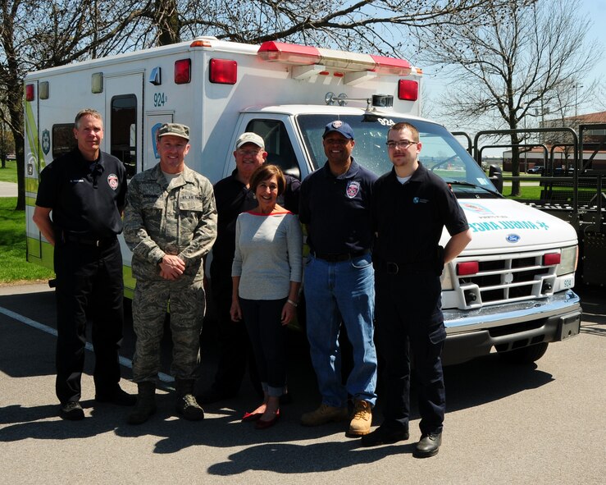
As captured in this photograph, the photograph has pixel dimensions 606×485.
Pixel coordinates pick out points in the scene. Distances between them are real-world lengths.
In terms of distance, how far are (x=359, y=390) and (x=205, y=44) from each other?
3.06 m

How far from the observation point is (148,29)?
12.9 m

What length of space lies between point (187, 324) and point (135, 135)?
251 cm

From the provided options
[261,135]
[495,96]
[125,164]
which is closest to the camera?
[261,135]

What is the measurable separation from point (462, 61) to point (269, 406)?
11889 millimetres

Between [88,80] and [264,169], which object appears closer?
[264,169]

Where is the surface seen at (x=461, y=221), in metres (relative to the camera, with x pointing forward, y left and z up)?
(4.42, -0.95, 0.13)

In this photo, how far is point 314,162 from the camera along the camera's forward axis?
18.2ft

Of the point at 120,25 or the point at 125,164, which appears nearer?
the point at 125,164

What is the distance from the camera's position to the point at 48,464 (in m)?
4.29

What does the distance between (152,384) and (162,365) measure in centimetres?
136

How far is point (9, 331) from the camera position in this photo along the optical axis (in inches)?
304

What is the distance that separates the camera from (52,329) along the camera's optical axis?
308 inches

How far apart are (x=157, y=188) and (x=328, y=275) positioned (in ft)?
4.33

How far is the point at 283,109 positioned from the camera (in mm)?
5961

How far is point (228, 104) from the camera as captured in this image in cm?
618

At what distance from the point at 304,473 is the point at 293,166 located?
2.38m

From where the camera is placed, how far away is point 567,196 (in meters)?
11.6

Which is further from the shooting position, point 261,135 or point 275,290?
point 261,135

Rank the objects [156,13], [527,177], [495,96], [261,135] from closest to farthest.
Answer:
[261,135] → [527,177] → [156,13] → [495,96]

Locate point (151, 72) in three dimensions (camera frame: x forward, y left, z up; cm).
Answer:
(658, 136, 152)

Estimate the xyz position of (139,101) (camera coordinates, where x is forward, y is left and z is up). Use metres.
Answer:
(6.80, 1.51, 1.30)

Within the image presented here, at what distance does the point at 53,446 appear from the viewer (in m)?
4.58
